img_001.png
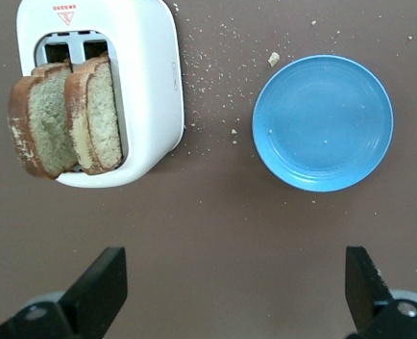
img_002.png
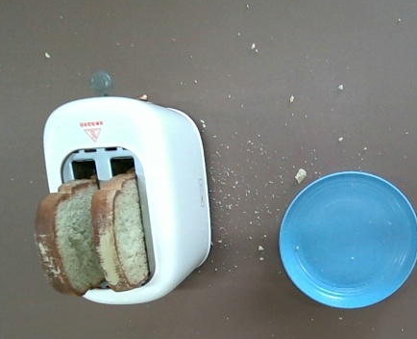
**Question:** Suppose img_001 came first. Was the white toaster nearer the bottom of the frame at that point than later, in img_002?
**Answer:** No

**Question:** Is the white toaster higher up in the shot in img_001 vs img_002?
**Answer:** Yes

